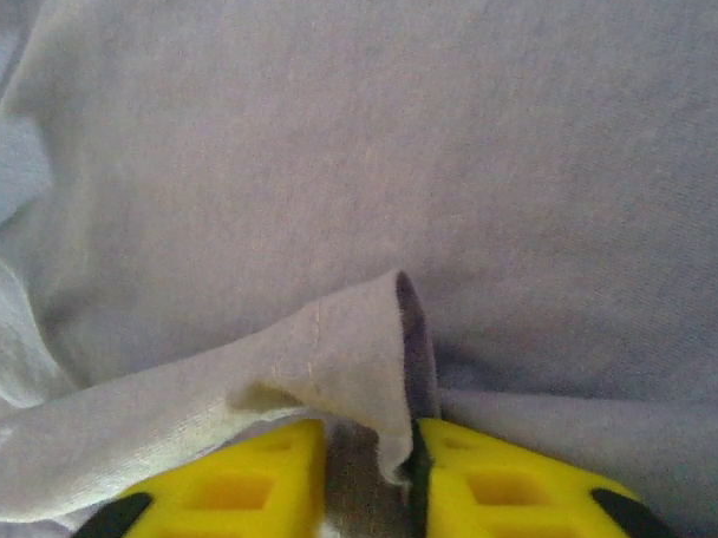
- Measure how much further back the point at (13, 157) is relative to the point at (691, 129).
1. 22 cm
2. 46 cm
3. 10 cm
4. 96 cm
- 3.
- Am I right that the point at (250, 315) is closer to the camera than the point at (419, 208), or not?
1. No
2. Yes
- 1.
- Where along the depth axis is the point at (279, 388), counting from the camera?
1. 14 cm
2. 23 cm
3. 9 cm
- 3.
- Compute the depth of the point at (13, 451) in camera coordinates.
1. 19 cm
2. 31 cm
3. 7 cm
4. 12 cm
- 4.
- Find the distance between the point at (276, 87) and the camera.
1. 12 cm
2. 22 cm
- 1.
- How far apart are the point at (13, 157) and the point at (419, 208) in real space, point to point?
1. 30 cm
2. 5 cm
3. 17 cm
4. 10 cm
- 3.
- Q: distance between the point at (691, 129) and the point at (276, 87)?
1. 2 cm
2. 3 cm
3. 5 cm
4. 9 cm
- 4.
